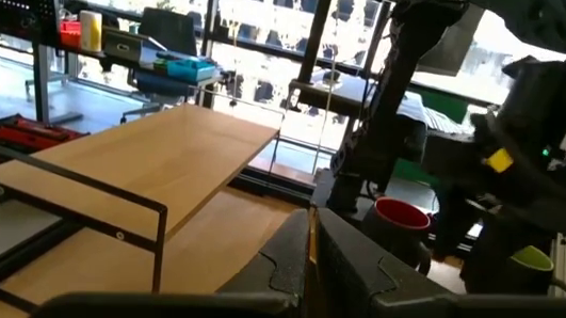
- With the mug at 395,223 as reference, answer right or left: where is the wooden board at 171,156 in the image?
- Left.
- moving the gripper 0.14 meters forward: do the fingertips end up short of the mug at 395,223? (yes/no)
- Yes.
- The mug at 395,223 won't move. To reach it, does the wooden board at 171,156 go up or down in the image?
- Down.
